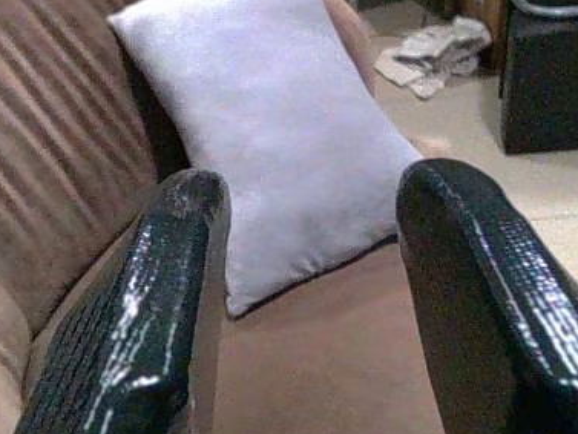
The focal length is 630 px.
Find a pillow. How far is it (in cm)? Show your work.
Location: (246, 62)
Edges: (188, 157), (364, 85)
Apparent span = √((364 - 188)² + (157 - 85)²) = 190 px
Real span ≈ 22.2 cm
Depth = focal length · real span / apparent span = 630 · 22.2 / 190 = 73.6 cm
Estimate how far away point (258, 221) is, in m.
0.640
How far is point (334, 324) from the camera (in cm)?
61.8
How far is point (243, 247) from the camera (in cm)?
63.6
